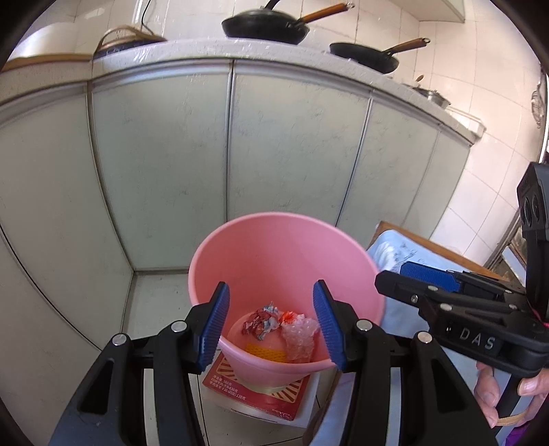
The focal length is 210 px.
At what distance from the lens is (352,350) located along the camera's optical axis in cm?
6.6

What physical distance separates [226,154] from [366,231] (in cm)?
64.5

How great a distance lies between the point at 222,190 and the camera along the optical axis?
578 millimetres

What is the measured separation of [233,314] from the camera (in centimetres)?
37.2

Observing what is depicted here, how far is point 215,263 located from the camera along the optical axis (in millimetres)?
263

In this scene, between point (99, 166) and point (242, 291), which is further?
point (99, 166)

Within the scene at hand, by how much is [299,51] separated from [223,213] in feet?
1.648

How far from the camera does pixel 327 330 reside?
0.088 meters

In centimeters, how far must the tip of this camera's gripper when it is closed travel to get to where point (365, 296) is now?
16.4

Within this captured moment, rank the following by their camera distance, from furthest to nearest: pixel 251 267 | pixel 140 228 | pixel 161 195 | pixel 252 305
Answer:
pixel 140 228 > pixel 161 195 > pixel 252 305 > pixel 251 267

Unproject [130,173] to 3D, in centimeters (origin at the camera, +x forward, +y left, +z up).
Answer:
(46.5, 38.7, 16.1)

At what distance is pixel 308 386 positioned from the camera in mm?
314

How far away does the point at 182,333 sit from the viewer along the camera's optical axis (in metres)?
0.071

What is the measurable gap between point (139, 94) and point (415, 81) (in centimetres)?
134.9

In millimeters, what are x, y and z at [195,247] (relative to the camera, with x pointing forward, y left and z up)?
(683, 262, -49)

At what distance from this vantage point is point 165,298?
2.159ft

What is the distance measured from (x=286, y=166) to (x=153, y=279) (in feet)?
2.068

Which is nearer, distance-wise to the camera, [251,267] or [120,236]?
[251,267]

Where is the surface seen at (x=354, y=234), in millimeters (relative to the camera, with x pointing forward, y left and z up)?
(837, -340, -7)

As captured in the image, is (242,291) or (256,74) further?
(256,74)

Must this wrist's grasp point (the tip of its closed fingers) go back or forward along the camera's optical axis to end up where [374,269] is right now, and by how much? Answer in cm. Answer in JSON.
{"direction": "forward", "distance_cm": 11.1}

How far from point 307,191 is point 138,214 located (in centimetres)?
53.0

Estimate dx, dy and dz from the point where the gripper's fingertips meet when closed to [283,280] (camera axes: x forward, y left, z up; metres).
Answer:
(0.242, -0.019, -0.050)

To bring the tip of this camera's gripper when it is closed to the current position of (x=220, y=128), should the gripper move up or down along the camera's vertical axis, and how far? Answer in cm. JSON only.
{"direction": "up", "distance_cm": 29.3}

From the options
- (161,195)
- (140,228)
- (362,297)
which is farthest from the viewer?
(140,228)

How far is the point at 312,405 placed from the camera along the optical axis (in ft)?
0.972

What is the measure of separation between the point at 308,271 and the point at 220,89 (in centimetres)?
44.3
